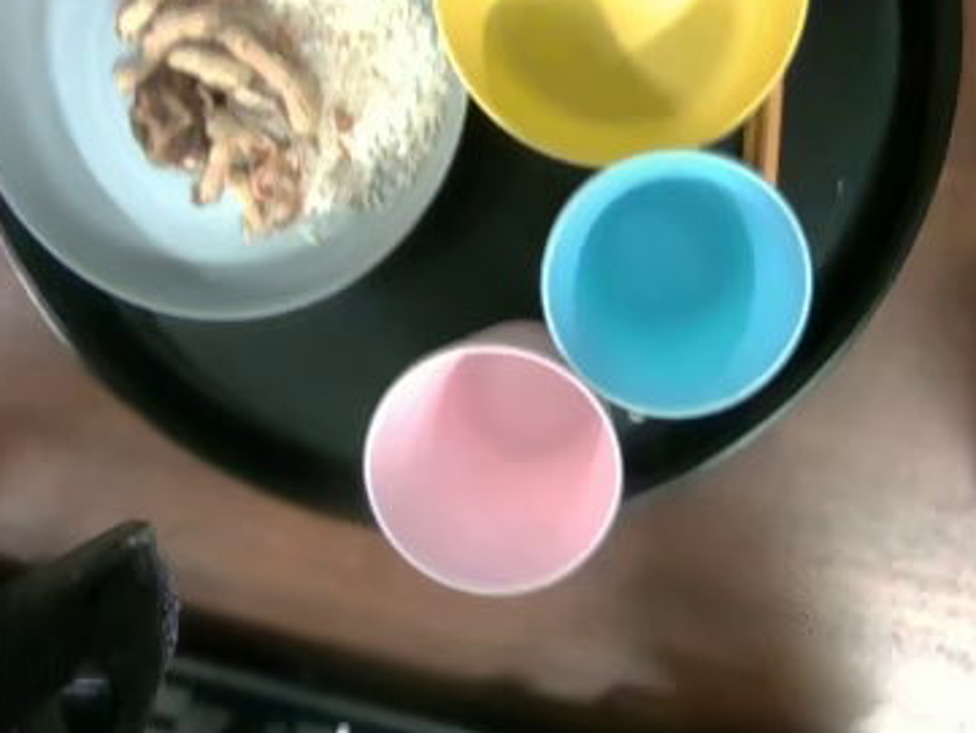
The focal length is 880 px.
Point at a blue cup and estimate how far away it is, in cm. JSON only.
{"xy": [677, 261], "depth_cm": 33.4}
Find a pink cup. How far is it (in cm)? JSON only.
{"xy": [490, 461], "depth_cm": 32.0}
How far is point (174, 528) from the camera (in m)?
0.36
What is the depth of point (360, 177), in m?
0.33
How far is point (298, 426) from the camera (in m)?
0.35
